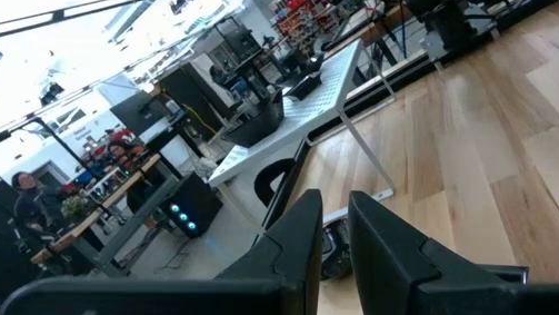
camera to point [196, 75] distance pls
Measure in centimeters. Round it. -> 481 cm.
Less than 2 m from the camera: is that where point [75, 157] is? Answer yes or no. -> No.
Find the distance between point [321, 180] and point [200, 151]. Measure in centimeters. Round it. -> 412 cm.
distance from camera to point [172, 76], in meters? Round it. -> 4.58 m.
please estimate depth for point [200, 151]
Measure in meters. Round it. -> 4.60 m.
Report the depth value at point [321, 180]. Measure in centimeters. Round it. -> 62 cm.
